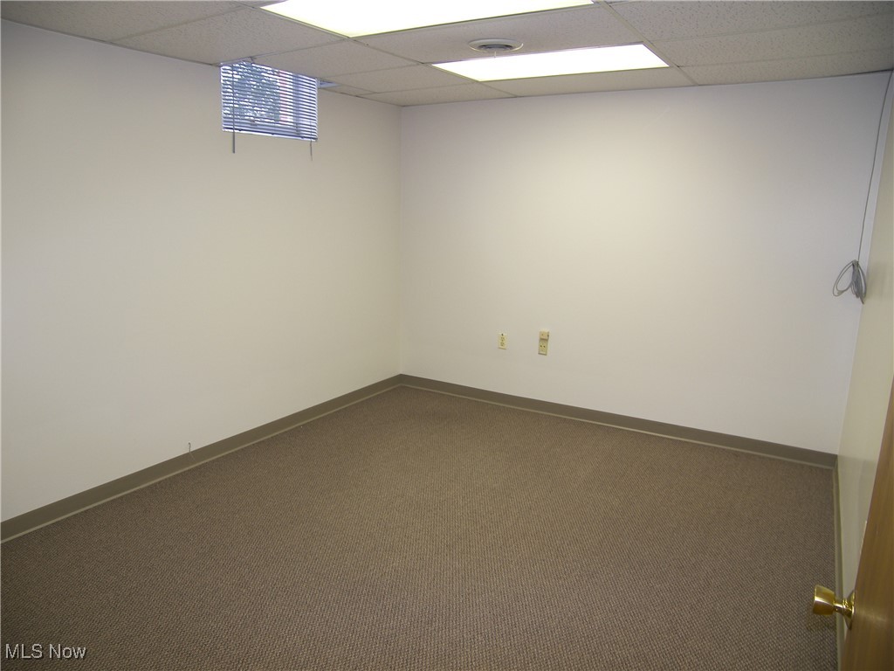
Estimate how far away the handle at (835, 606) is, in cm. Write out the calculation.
Opposite edges: (812, 602), (854, 610)
Physical size: about 7.2 cm
Apparent size = sqrt((854 - 812)^2 + (610 - 602)^2) = 43 px
Focal length: about 620 px
Depth = focal length * physical size / apparent size = 620 * 7.2 / 43 = 103.8 cm
